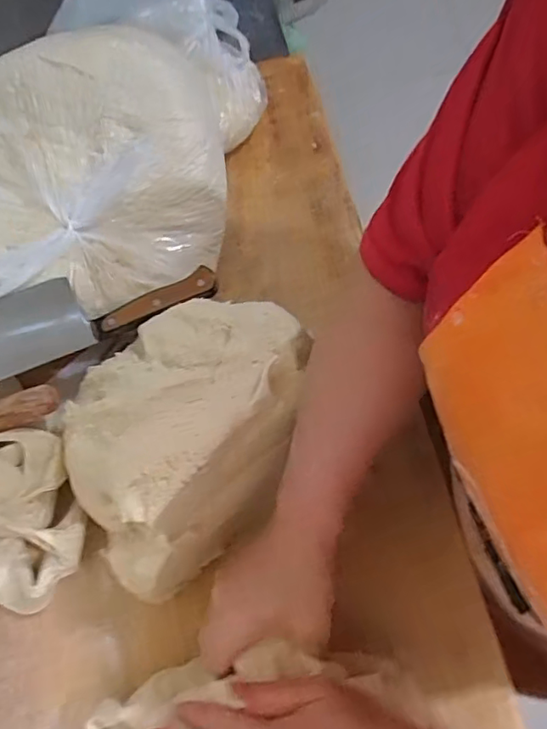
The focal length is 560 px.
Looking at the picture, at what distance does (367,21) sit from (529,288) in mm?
1474

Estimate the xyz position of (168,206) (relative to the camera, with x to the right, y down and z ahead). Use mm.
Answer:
(-103, -153, 539)

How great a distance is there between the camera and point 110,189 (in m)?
0.523

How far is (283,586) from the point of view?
0.394m

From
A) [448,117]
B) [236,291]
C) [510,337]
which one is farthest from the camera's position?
[236,291]

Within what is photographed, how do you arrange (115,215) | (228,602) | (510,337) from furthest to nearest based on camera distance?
(115,215) > (228,602) > (510,337)

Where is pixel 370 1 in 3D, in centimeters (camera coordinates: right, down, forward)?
(23.5, -90.2, 142.9)

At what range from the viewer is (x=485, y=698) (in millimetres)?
469

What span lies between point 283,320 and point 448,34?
4.960ft

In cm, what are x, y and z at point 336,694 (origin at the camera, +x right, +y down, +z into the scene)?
(4.0, 21.4, 37.1)

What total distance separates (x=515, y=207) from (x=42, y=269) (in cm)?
40.4

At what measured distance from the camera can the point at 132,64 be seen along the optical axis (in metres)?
0.527

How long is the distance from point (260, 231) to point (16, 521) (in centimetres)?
37.5

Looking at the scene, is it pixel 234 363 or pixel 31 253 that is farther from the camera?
pixel 31 253

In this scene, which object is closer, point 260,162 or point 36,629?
point 36,629

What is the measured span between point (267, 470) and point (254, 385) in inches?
3.34

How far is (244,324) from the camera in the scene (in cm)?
46.6

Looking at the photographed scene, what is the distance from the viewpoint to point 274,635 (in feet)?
1.317

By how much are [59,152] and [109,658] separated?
1.524 ft

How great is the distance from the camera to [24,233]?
514mm

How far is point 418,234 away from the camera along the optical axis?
1.160ft

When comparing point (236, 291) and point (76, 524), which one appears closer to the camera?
point (76, 524)

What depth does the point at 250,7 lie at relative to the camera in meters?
0.735
